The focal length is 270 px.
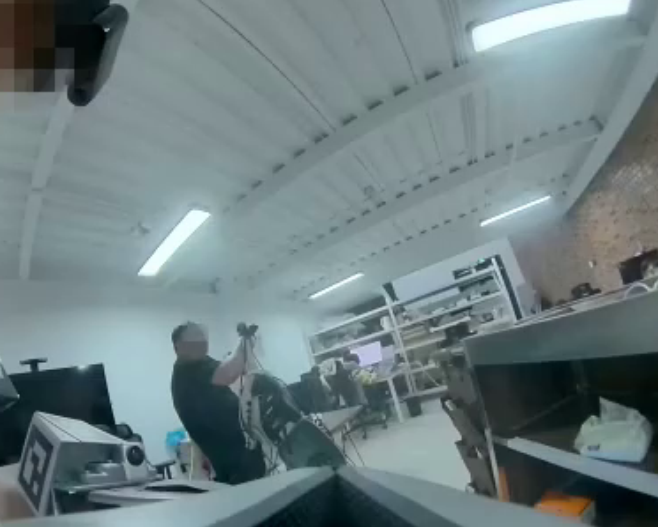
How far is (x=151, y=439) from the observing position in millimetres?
2291

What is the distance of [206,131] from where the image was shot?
5.851 ft

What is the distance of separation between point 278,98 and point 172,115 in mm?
682

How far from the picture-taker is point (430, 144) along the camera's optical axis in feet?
7.973

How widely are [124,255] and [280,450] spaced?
104.27 inches

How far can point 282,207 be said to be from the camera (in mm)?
2854

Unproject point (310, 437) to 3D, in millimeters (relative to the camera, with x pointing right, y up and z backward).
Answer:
(-122, -1005, -1333)

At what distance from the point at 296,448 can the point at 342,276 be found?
334.1 cm

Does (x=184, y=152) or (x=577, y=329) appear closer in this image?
(x=577, y=329)

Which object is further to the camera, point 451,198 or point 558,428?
point 451,198

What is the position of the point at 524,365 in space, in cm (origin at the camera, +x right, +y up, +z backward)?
(59.8, -28.0, -65.1)

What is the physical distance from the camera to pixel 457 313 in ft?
11.134

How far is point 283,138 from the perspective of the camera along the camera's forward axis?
2076 millimetres

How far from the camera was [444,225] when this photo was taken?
12.759 feet

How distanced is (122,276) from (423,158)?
3.651 meters

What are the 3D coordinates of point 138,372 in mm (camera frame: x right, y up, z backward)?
(-2248, -1141, -2577)

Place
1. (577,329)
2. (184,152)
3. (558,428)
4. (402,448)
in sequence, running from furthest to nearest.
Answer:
(402,448), (184,152), (558,428), (577,329)

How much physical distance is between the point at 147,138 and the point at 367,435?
372.4 centimetres

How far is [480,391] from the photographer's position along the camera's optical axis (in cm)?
61.5

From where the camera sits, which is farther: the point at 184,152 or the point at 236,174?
the point at 236,174

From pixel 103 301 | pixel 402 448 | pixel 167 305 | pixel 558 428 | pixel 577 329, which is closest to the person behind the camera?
pixel 577 329

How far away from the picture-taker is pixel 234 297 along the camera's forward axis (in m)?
3.921

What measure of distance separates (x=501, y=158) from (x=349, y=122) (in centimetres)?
178.3
